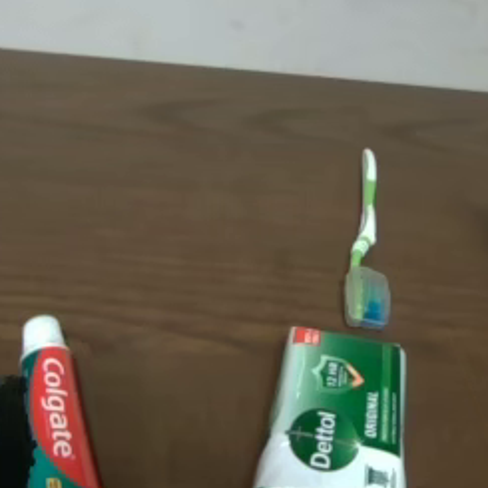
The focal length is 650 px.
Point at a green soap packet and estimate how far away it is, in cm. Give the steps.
Pixel: (331, 463)
Endpoints: (271, 424), (402, 448)
Size in pixels = sqrt((402 - 271)**2 + (448 - 424)**2) = 133 px
Actual size ~ 5.3 cm
Depth = focal length * actual size / size in pixels = 650 * 5.3 / 133 = 25.9 cm
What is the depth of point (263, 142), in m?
0.50
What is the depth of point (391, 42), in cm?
61.7
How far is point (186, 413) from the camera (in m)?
0.29
